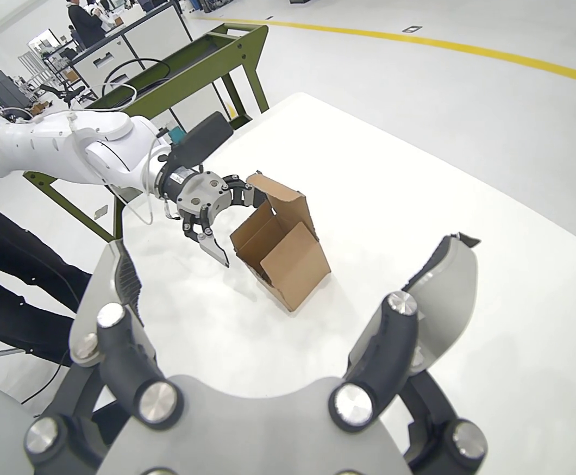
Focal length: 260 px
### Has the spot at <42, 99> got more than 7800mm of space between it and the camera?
No.

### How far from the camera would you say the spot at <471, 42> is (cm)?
162.8

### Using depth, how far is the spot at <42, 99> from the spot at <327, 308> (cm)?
653.8

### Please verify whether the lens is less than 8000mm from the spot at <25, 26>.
Yes.

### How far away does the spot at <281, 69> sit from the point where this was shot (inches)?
92.0

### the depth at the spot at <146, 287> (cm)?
48.5

